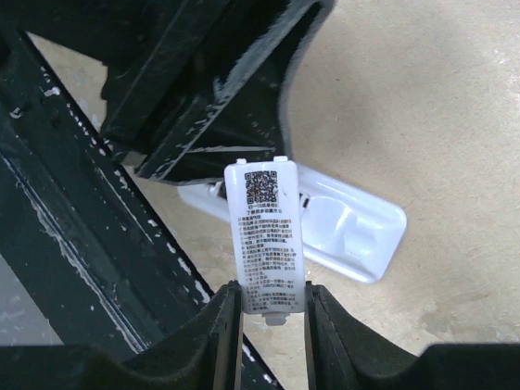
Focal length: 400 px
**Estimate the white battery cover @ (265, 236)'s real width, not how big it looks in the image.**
approximately 23 mm

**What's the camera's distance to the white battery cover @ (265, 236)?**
approximately 136 mm

